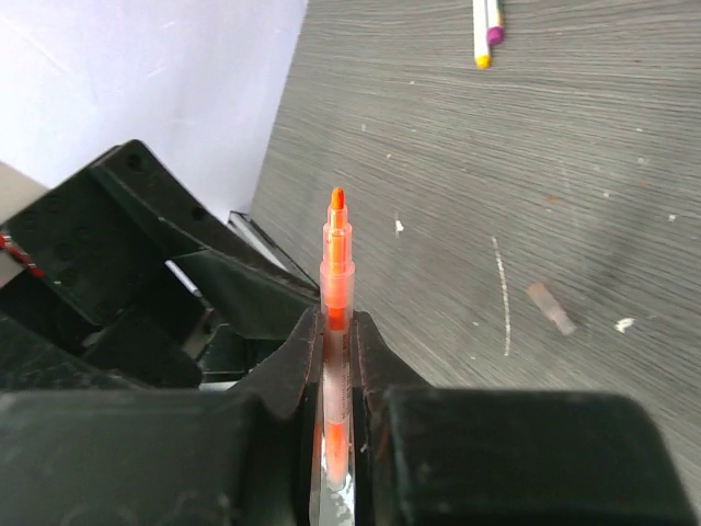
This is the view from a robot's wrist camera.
**So is the spot at pixel (676, 368) further from the camera than 16 cm, would you say?**
Yes.

**Give the depth of the spot at pixel (252, 221) relative to the camera. Give it in centimeters. A rough figure will do.**
66

**Compare the depth of the spot at pixel (669, 148) and the spot at pixel (170, 118). Which is farther?**
spot at pixel (170, 118)

**Roughly how far is the spot at pixel (669, 148) from the spot at pixel (34, 174) in the actual scene (centimeters)? A rough figure will do.**
64

**Judge whether the spot at pixel (118, 229) lies more than 9 cm away from the camera.**
Yes.

**What is the depth value of the spot at pixel (34, 174) (centimeters)? A rough figure will do.**
53

**Estimate the real-world distance between the spot at pixel (676, 368) and the spot at pixel (170, 118). Give it in centimeters. A rough figure will do.**
61

**Is the spot at pixel (480, 326) nearer than 17 cm to the camera or not?**
No.

